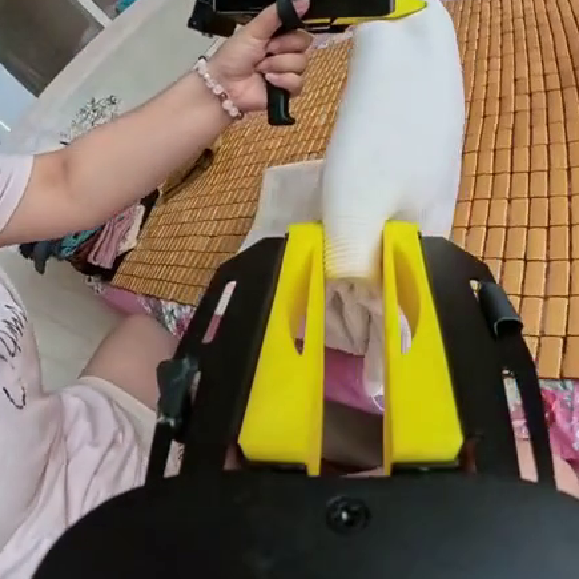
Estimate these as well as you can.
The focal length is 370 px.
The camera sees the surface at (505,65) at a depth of 50.9 centimetres.
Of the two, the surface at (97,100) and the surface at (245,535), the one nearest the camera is the surface at (245,535).
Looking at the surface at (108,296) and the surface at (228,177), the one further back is the surface at (108,296).
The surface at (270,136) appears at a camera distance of 93.4 centimetres.
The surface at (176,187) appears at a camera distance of 116.3 centimetres.
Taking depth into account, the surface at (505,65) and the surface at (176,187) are 99.7 centimetres apart.
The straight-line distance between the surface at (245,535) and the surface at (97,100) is 190.3 centimetres.
